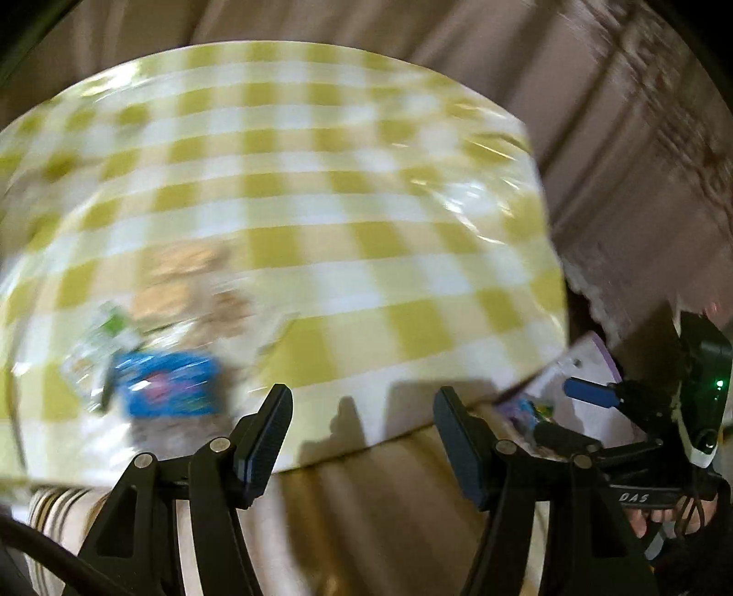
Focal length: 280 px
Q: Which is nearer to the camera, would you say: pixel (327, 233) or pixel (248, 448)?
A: pixel (248, 448)
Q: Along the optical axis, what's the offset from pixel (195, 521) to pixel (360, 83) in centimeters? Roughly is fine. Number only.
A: 35
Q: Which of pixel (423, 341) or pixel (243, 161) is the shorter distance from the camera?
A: pixel (423, 341)
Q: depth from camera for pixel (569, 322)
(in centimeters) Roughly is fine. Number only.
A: 137
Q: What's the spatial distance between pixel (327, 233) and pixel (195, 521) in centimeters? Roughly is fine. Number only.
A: 27
